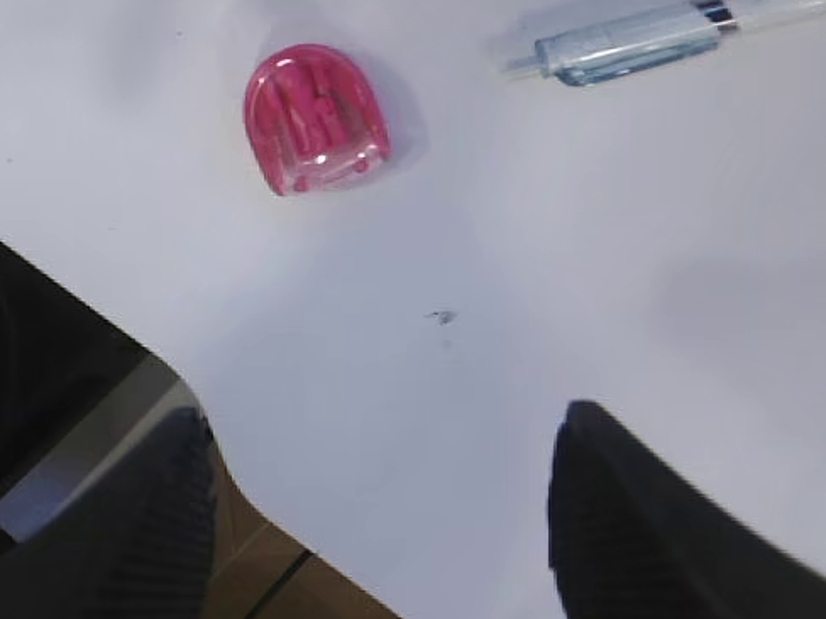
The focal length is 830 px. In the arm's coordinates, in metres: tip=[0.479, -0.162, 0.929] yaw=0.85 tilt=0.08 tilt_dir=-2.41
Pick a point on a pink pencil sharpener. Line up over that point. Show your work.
Pink pencil sharpener: pixel (317, 132)
Going straight down, the gripper lands at: (399, 152)
Offset right in the picture ≈ -0.023 m
Offset up in the picture ≈ 0.010 m
Picture right, in the arm's axes = (cos(yaw), sin(yaw)) = (cos(0.85), sin(0.85)) = (0.660, 0.751)
Picture up, in the arm's axes = (-sin(yaw), cos(yaw)) = (-0.751, 0.660)
Move = offset right × picture right + offset up × picture up = -0.023 × (0.660, 0.751) + 0.010 × (-0.751, 0.660) = (-0.023, -0.011) m
Target = tip + move = (0.479, -0.162) + (-0.023, -0.011) = (0.456, -0.173) m
Length of the move = √((-0.023)² + (-0.011)²) = 0.025 m
Lined up already (within 0.02 m)? 0.025 ≥ 0.02, so no
